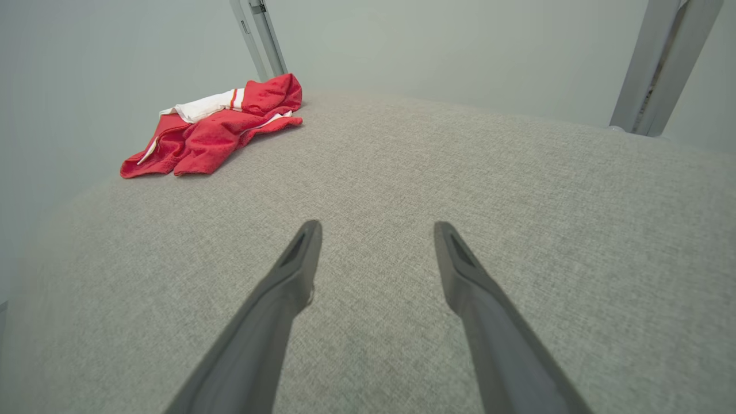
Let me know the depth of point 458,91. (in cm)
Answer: 60.5 centimetres.
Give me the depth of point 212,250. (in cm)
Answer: 22.8 centimetres.
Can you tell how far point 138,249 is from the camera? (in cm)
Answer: 25.4 centimetres.
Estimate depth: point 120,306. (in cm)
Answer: 20.5 centimetres.
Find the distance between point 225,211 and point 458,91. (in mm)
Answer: 535 millimetres.
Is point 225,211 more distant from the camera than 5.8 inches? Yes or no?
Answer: Yes.
